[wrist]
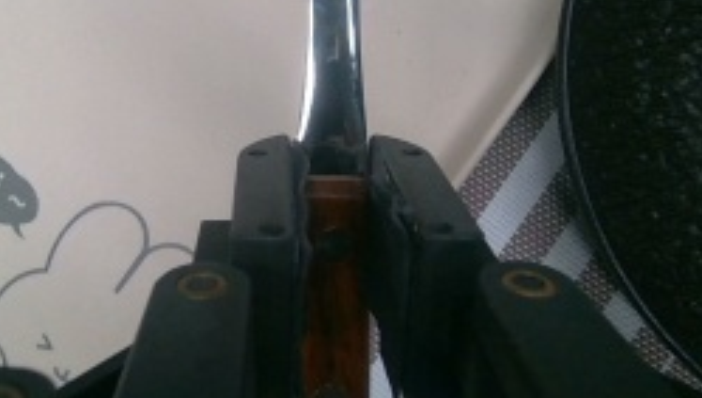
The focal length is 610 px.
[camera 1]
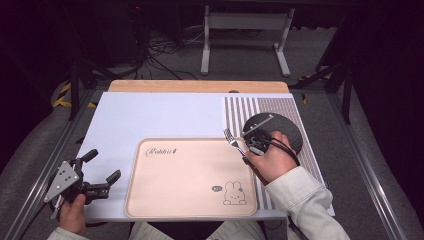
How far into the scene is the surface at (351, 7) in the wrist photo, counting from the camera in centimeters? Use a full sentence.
Looking through the camera, the surface at (351, 7) in the wrist photo is about 9.0 cm away.
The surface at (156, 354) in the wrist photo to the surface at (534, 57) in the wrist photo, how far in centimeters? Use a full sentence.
The direct distance between the surface at (156, 354) in the wrist photo and the surface at (534, 57) in the wrist photo works out to 15.5 cm.
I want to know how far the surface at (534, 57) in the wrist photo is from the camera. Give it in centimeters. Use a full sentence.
Along the camera's viewing axis, the surface at (534, 57) in the wrist photo is 18.3 cm out.
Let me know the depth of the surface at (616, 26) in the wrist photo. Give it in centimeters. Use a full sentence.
The distance between the lens and the surface at (616, 26) in the wrist photo is 17.7 cm.
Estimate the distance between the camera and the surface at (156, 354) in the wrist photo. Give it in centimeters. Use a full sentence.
The depth of the surface at (156, 354) in the wrist photo is 5.7 cm.
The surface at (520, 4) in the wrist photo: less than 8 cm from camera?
No.
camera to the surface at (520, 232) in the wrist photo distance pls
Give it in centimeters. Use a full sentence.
The scene depth at the surface at (520, 232) in the wrist photo is 19.3 cm.
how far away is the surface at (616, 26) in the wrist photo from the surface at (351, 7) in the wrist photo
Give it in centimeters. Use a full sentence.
Going straight from the surface at (351, 7) in the wrist photo to the surface at (616, 26) in the wrist photo covers 11.5 cm.
